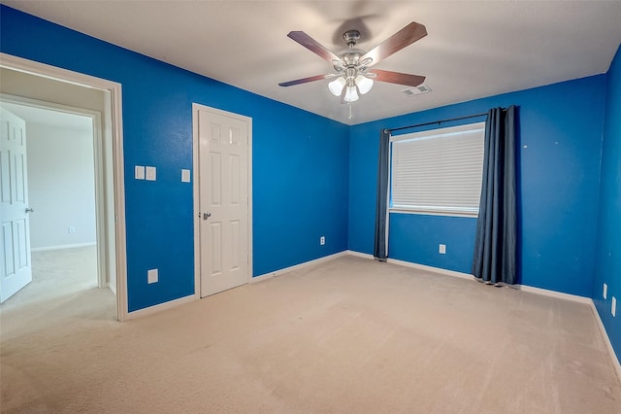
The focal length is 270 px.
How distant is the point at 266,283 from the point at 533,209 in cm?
343

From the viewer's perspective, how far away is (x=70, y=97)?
2.94 m

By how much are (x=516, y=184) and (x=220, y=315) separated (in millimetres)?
3743

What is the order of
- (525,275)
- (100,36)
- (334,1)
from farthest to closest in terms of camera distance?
(525,275) → (100,36) → (334,1)

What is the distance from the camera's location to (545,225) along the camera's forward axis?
10.3ft

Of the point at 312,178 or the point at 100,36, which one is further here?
the point at 312,178

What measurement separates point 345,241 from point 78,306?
12.8ft

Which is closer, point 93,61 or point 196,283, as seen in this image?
point 93,61

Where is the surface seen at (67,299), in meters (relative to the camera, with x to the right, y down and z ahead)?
(-2.63, 1.00, 2.87)

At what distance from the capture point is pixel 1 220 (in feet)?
9.05

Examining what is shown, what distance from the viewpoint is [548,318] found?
2555 millimetres

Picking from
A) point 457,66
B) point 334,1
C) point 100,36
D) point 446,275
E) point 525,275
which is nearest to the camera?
point 334,1

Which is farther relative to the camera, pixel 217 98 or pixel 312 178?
pixel 312 178

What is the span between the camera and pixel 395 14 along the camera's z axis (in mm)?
1851

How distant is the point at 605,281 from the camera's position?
2301 mm

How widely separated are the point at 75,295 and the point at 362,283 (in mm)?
3367

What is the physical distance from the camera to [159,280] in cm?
268

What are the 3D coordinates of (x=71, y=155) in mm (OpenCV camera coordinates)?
(-5135, -1114, 5695)

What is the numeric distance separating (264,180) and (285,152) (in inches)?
22.6

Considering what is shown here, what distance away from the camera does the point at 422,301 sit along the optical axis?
2.92 metres

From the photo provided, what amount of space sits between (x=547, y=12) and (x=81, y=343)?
13.6ft

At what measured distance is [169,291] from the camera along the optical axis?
2752 mm

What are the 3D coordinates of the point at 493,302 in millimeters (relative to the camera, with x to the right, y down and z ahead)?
(2002, 1046, 2904)
